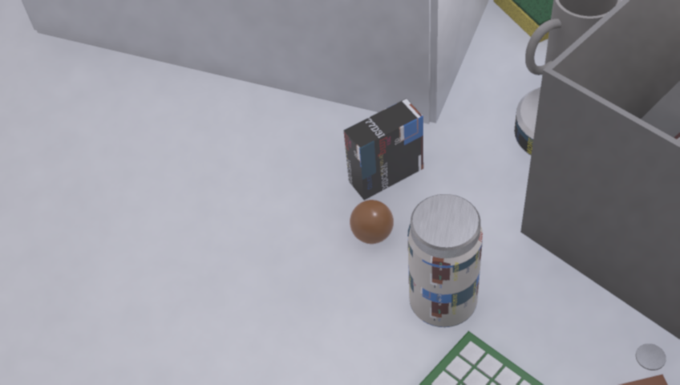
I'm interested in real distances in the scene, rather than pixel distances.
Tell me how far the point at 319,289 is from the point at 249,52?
0.29 meters

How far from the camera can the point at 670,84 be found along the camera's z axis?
99.2 cm

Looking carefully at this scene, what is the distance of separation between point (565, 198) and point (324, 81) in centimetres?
31.5

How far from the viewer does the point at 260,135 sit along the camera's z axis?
1.01 m

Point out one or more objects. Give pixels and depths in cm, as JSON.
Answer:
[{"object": "ball", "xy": [371, 221], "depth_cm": 87.8}, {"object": "coin", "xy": [650, 357], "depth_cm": 81.2}, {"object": "jar", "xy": [444, 260], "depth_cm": 76.0}, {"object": "box", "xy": [384, 148], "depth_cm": 90.0}]

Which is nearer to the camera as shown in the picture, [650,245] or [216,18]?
[650,245]

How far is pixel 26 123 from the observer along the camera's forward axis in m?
1.04

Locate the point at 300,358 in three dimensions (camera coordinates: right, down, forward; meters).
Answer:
(-0.036, 0.150, 0.838)

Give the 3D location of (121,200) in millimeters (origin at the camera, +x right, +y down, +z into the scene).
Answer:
(-227, 8, 966)

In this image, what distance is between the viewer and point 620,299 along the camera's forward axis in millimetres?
852

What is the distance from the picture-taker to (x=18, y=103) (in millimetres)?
1065

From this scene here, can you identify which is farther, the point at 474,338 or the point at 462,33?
the point at 462,33

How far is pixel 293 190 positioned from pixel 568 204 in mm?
285

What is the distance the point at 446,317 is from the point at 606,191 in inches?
7.00

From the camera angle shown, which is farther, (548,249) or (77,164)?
(77,164)

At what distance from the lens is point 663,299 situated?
0.80 meters

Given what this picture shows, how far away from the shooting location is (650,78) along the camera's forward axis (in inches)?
36.59

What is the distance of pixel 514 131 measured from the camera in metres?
0.98
